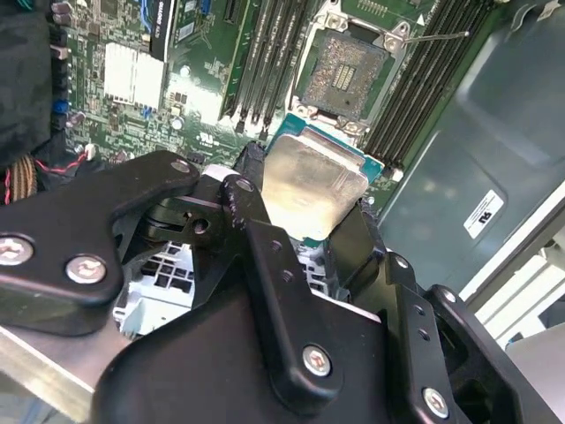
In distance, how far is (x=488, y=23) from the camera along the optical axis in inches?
9.94

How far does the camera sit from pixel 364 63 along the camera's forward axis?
269mm

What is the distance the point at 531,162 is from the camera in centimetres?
19.4

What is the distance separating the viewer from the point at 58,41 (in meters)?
0.26

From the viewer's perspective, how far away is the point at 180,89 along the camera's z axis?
0.940ft

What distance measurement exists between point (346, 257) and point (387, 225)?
0.702ft

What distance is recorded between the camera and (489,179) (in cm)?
22.2

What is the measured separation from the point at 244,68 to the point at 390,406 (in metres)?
0.26

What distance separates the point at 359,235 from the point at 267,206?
3.9 centimetres

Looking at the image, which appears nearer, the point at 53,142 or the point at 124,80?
the point at 124,80

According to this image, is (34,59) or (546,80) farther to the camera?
(34,59)

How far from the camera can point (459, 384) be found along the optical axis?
0.10 metres

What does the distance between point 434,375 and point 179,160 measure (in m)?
0.09

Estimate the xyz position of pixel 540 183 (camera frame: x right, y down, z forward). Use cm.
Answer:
(13.8, -1.4, 18.4)

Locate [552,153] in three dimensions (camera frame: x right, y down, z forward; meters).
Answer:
(0.144, -0.030, 0.184)

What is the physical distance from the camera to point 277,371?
0.197ft

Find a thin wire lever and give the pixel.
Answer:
[432, 37]

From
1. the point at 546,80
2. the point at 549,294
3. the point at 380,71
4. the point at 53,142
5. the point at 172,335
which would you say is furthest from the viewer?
the point at 549,294
